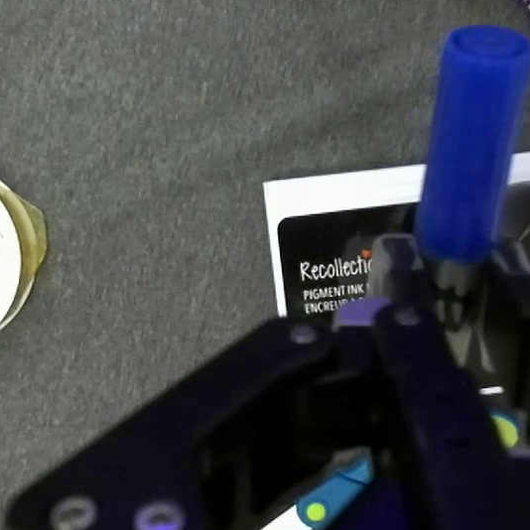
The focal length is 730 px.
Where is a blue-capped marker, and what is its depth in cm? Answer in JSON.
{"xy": [472, 145], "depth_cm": 14.7}
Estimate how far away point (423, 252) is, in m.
0.164
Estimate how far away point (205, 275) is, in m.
0.382
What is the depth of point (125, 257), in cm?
38.0
